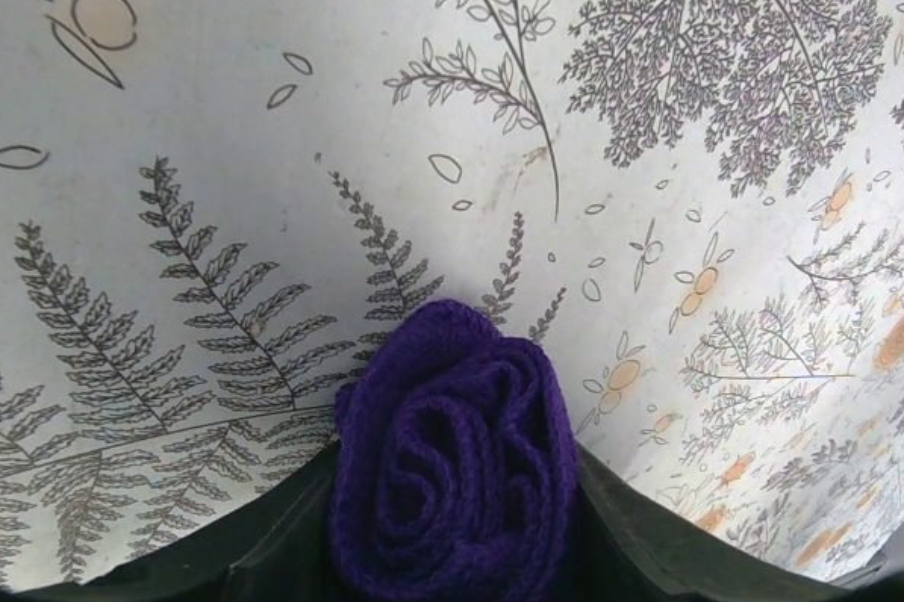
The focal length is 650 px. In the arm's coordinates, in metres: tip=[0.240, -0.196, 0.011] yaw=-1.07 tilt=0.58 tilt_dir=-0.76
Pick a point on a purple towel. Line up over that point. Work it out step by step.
Purple towel: at (455, 489)
Going straight down, the gripper lands at: (425, 414)
Gap right in the picture ≈ -0.012 m (as if seen from straight overhead; perspective puts the point's pixel right of the landing spot)
Gap up in the picture ≈ 0.018 m (as if seen from straight overhead; perspective puts the point's pixel below the landing spot)
Picture right, in the arm's axes = (cos(yaw), sin(yaw)) = (cos(-1.07), sin(-1.07)) = (0.480, -0.877)
Picture up, in the arm's axes = (-sin(yaw), cos(yaw)) = (0.877, 0.480)
Move = gap right * picture right + gap up * picture up = -0.012 * (0.480, -0.877) + 0.018 * (0.877, 0.480) = (0.010, 0.019) m
Goal = tip + move = (0.240, -0.196) + (0.010, 0.019) = (0.250, -0.177) m
Length of the move = sqrt(0.010^2 + 0.019^2) = 0.021 m
Lined up to begin with (within 0.02 m)? 0.021 >= 0.02, so no
